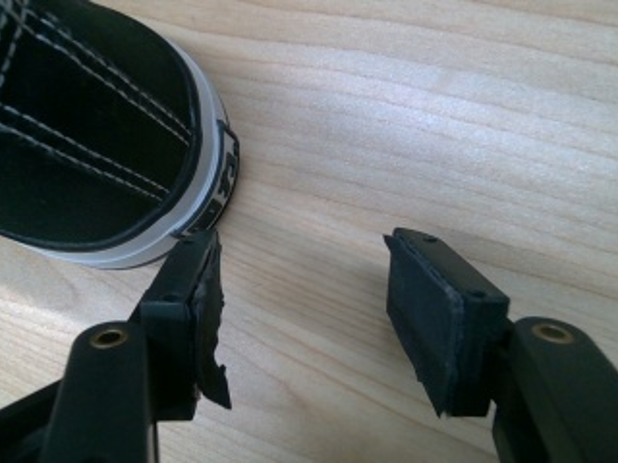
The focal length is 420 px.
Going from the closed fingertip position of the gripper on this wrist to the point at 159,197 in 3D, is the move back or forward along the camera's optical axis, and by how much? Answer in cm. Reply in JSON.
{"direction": "back", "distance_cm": 1.8}

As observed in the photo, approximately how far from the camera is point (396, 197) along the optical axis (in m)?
0.126

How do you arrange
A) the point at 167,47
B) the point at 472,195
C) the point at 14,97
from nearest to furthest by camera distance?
the point at 14,97 < the point at 167,47 < the point at 472,195

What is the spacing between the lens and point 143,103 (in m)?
0.080

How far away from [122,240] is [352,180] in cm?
6.8

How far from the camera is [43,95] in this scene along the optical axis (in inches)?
2.41

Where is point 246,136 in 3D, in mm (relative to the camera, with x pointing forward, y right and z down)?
(134, -20, -31)

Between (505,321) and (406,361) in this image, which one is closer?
(505,321)

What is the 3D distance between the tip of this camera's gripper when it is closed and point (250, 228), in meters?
0.025

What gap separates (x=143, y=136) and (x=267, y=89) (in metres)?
0.062

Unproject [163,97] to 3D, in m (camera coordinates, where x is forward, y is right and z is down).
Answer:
(0.088, -0.031, -0.029)

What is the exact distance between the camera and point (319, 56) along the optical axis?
0.443ft

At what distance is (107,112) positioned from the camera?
0.238 ft

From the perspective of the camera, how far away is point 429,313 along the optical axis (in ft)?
0.262

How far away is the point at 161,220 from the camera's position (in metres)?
0.101

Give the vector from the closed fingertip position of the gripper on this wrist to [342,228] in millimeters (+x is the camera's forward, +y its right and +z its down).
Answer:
(14, 11, -7)

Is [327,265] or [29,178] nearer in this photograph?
[29,178]

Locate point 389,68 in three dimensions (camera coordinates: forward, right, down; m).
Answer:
(0.132, 0.024, -0.050)

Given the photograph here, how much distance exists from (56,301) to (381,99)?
123mm

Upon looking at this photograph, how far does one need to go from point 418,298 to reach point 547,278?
5.5 centimetres

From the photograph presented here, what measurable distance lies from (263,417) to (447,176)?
8.8 cm

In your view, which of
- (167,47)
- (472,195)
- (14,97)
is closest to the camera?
(14,97)

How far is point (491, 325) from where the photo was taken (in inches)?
2.78

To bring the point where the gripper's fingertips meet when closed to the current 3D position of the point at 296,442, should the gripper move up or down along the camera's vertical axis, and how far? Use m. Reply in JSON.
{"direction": "down", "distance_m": 0.054}

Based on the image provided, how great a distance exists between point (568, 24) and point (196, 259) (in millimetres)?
127

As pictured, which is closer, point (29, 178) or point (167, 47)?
point (29, 178)

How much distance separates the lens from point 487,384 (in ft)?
0.244
